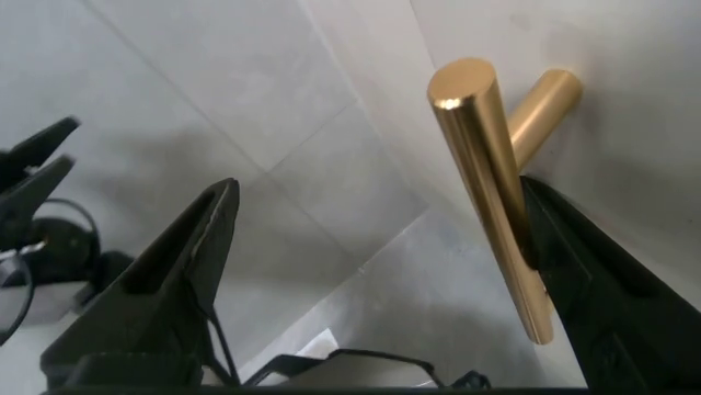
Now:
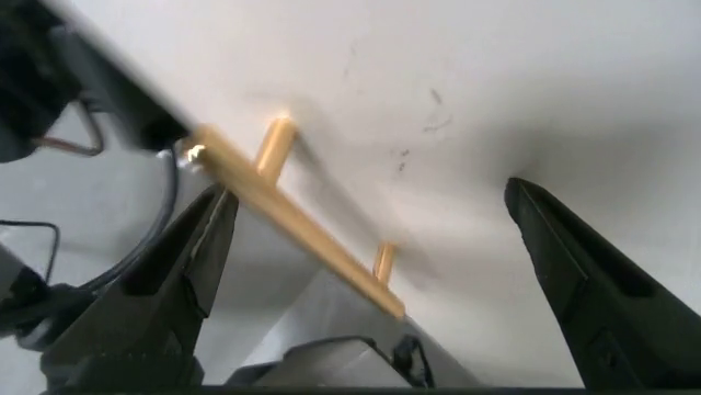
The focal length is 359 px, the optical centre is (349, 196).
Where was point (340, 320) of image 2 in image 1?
[384, 324]
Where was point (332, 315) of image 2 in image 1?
[377, 316]
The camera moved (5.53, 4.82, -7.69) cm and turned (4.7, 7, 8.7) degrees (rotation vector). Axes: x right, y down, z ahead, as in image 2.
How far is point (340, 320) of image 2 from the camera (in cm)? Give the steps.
In image 1: (384, 324)
Lens distortion: small
With the camera's turn undone = (384, 324) rotated by (-4.7, -7, -8.7) degrees = (362, 353)
Parallax in y = 353 - 320 = 33 px
Pixels from centre = 353 - 196 = 157 px
Depth = (focal length * move down - pixels from centre * move ahead) / parallax = (359 * 4.82 - 157 * (-7.69)) / 33 = (1730.38 - (-1207.33)) / 33 = 2937.71 / 33 = 89.0 cm
